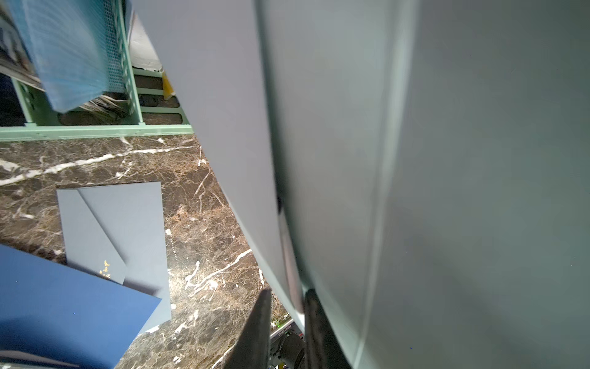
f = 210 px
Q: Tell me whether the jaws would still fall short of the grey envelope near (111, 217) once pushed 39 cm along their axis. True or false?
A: False
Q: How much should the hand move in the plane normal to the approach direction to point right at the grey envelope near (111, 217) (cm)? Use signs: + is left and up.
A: [24.5, -8.0]
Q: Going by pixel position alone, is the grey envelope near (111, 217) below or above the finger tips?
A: Above
